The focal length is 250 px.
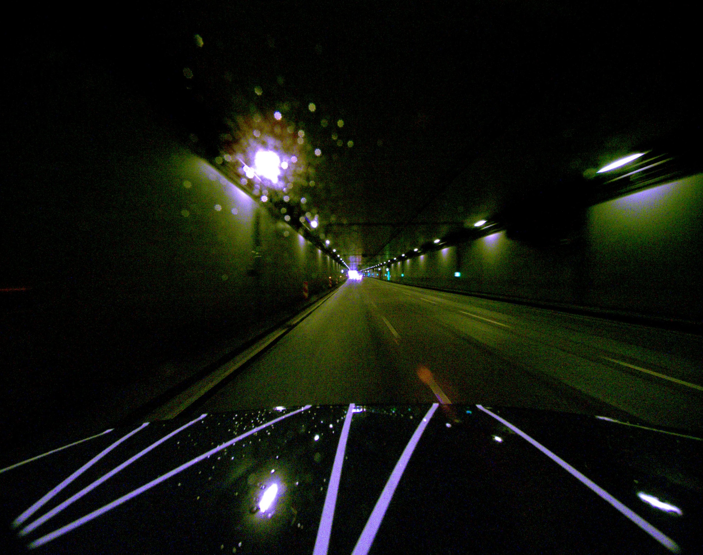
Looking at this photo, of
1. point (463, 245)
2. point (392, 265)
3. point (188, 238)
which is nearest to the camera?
point (188, 238)

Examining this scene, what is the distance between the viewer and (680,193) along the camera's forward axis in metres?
6.85

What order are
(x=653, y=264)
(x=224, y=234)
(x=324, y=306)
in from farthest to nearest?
1. (x=324, y=306)
2. (x=653, y=264)
3. (x=224, y=234)

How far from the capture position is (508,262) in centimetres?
1455

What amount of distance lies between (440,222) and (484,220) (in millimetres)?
2653

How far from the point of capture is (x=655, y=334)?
6.36 meters

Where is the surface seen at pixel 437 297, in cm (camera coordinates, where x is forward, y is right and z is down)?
(1774, 610, 122)

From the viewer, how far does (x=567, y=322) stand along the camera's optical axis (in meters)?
8.08

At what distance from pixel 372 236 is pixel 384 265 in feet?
181

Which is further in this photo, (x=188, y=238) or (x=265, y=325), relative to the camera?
(x=265, y=325)

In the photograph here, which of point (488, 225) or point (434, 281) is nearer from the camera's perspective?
point (488, 225)

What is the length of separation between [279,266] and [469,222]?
12349 millimetres

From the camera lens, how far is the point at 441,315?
10108 mm

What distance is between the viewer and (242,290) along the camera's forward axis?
24.8ft

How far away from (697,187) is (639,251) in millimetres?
2052

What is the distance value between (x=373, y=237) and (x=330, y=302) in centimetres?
890

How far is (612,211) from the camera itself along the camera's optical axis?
869 cm

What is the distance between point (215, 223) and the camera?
6094 mm

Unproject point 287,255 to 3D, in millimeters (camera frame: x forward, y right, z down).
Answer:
(12546, -3336, -1274)

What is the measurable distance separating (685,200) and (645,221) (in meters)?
1.00

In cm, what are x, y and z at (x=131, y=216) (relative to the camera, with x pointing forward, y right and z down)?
(384, -343, -99)

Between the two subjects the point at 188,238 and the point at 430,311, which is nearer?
the point at 188,238

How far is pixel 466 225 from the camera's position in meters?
16.9
